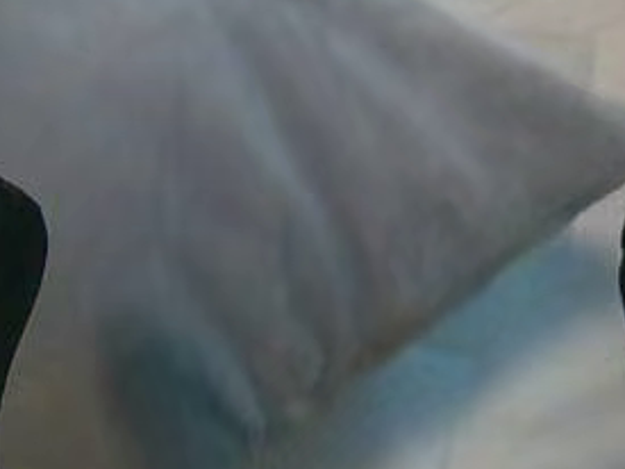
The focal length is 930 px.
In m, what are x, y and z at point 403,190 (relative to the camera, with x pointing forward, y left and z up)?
(0.175, -0.017, 0.008)

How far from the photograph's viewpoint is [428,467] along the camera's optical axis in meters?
0.262

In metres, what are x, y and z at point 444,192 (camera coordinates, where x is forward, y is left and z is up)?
(0.178, -0.025, 0.008)

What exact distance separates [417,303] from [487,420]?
3.84 inches

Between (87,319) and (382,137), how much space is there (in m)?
0.063

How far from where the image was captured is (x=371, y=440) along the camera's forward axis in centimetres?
26.2

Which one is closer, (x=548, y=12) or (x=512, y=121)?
(x=512, y=121)

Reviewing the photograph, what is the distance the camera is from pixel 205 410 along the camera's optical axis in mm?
167

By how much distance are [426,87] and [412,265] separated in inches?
1.36

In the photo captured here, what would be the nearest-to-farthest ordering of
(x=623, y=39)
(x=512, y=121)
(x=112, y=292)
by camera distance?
(x=112, y=292) → (x=512, y=121) → (x=623, y=39)

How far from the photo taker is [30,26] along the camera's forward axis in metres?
0.159

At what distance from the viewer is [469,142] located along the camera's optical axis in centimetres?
18.1

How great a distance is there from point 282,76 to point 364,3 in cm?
2.8

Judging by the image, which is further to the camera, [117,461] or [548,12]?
[548,12]

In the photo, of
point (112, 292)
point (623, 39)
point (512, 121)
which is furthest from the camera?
point (623, 39)

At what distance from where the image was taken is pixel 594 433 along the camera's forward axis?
0.268 metres

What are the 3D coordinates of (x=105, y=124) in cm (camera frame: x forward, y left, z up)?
(15.6, 3.5, 1.9)

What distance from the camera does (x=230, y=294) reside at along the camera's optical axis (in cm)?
16.2

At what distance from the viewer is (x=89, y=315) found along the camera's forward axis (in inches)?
6.07

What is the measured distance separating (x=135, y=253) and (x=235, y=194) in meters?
0.020

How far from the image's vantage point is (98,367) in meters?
0.156

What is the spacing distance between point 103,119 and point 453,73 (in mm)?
70
